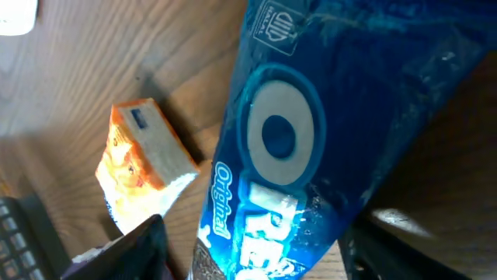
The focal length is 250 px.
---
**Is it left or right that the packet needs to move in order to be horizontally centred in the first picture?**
right

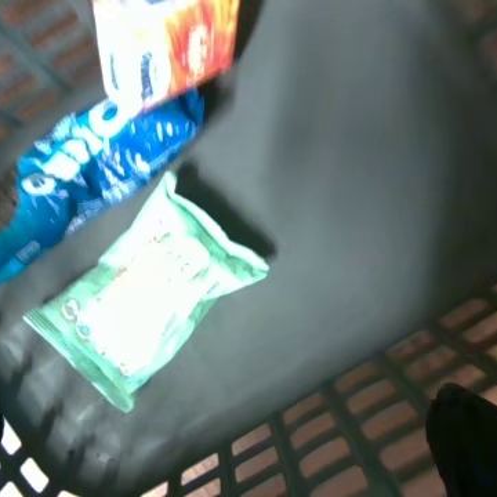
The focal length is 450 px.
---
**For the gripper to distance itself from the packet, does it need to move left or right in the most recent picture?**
right

